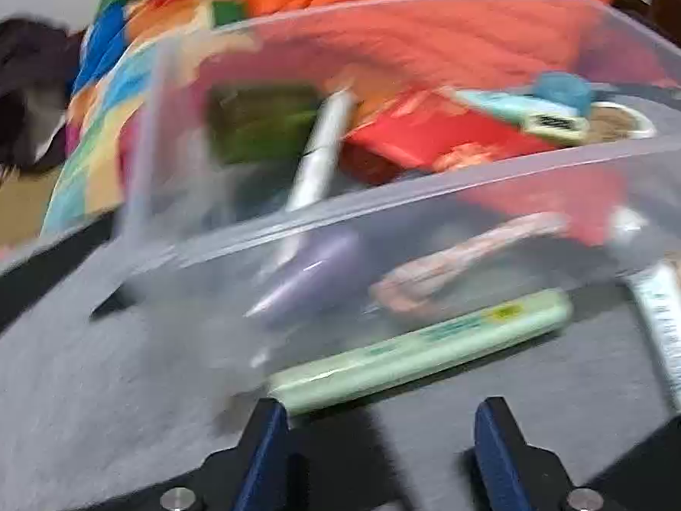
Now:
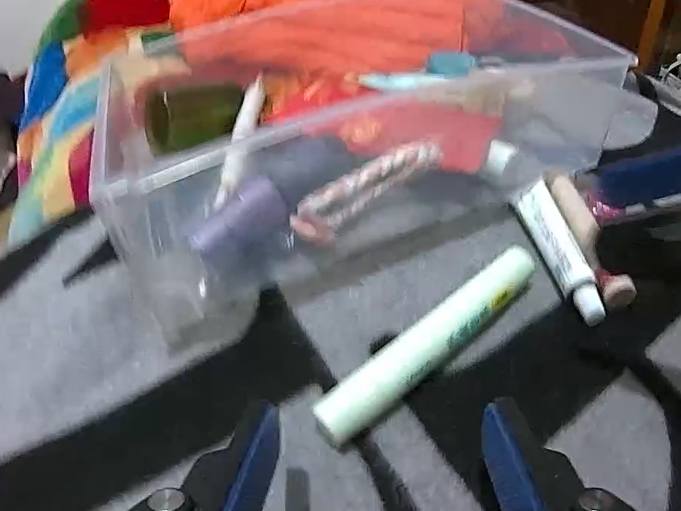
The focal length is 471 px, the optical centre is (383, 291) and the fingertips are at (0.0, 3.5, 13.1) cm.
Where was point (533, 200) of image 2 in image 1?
[657, 288]
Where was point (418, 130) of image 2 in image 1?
[536, 190]
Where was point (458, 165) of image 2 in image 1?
[575, 234]
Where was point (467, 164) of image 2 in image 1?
[585, 235]
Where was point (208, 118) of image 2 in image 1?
[279, 125]
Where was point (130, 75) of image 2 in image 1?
[193, 51]
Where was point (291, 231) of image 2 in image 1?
[374, 300]
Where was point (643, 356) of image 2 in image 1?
out of view
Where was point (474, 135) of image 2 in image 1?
[596, 200]
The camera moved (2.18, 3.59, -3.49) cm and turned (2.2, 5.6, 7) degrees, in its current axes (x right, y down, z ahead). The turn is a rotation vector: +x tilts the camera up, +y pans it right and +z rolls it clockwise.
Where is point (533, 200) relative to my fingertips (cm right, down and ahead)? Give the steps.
Match in image 1: (657, 288)
Lens distortion: noticeable, but triangulation still works here
Without the rotation = (657, 288) rotated by (-2.2, -5.6, -7) degrees = (597, 277)
Disparity in y = 277 − 200 = 77 px
Pixels from centre = 277 − 291 = -14 px
Depth = (focal length × move down − pixels from centre × move ahead) ÷ disparity = (471 × 3.59 − (-14) × (-3.49)) ÷ 77 = (1690.89 − 48.86) ÷ 77 = 1642.03 ÷ 77 = 21.3 cm
Right of the camera ≈ 7.1 cm
Down from the camera ≈ -4.3 cm
Offset = (right, down, depth) − fingertips = (7.1, -4.3, 21.3) − (0.0, 3.5, 13.1) = (7.1, -7.8, 8.2) cm
Between the fingers? no
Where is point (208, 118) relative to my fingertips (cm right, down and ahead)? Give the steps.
Match in image 1: (279, 125)
Lens distortion: too large to triangulate
Depth ≈ 23.8 cm
Right of the camera ≈ -9.8 cm
Down from the camera ≈ -9.6 cm
Offset = (right, down, depth) − fingertips = (-9.8, -9.6, 23.8) − (0.0, 3.5, 13.1) = (-9.8, -13.1, 10.7) cm
Between the fingers? no
